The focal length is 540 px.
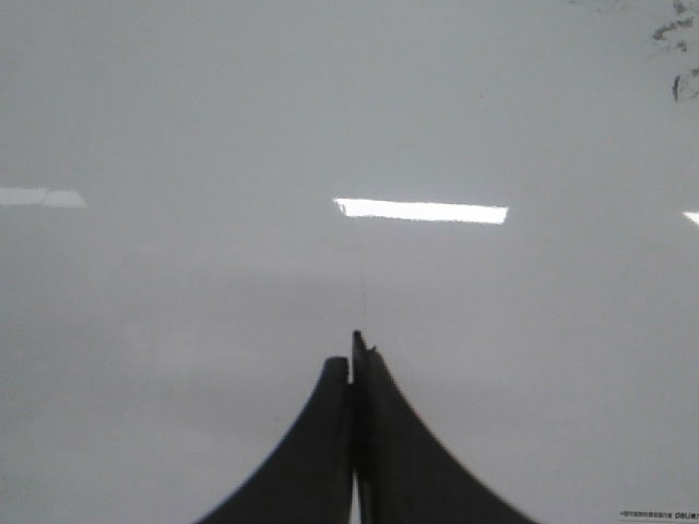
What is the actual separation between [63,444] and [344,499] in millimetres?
329

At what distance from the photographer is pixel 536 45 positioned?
1.032 ft

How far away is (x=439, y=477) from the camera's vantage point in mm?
70

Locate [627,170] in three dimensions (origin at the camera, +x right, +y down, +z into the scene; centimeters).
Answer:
(16.1, -4.5, 31.0)

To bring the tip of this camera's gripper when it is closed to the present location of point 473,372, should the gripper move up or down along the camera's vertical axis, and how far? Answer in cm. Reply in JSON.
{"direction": "down", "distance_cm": 3.9}

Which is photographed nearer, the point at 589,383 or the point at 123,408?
the point at 589,383

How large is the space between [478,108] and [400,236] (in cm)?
8.7

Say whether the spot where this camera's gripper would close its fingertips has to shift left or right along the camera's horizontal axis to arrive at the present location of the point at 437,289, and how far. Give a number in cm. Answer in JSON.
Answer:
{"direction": "right", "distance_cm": 5.0}

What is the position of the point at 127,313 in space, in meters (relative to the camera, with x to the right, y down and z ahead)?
(-0.132, 0.039, 0.328)

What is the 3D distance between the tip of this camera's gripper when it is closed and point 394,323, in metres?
0.198

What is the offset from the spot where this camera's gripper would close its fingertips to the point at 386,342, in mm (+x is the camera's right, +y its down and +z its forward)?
(20, 22, 196)

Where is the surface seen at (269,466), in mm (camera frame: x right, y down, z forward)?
(-11, 30, 74)

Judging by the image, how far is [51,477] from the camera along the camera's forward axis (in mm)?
333

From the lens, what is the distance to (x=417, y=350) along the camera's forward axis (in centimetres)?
31.1

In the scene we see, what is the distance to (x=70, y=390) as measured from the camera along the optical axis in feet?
1.084

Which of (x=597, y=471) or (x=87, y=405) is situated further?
(x=87, y=405)

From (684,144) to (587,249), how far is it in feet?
0.268

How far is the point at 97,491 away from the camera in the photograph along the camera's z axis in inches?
13.06

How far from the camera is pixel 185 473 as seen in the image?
327 millimetres

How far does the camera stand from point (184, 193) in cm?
32.5

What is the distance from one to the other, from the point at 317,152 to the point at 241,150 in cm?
4.5

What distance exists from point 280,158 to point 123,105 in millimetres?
100

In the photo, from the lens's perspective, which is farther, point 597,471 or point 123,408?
point 123,408

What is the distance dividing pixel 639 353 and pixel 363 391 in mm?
265

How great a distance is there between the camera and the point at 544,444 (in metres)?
0.304
